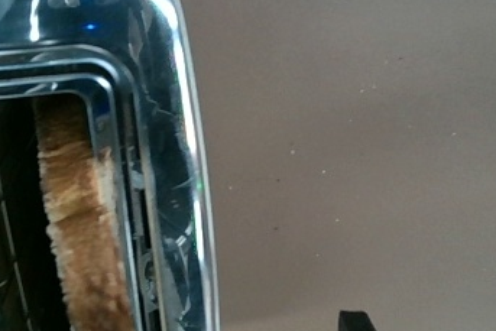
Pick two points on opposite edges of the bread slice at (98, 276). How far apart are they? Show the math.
Actual size ≈ 1.9 cm
Endpoints: (61, 282), (125, 272)
Apparent size = √((125 − 61)² + (282 − 272)²) = 65 px
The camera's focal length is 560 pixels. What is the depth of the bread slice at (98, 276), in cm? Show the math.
Distance = focal length × actual size ÷ apparent size = 560 × 1.9 ÷ 65 = 16.4 cm
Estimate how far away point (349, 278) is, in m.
0.412
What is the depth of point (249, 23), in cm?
34.2
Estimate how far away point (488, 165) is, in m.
0.400
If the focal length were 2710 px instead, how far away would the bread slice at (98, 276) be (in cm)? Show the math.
Distance = focal length × actual size ÷ apparent size = 2710 × 1.9 ÷ 65 = 79.2 cm
